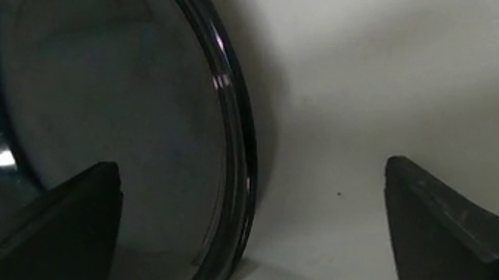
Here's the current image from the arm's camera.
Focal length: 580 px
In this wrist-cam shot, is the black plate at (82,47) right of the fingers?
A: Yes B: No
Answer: B
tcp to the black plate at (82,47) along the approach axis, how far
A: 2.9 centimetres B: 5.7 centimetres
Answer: B
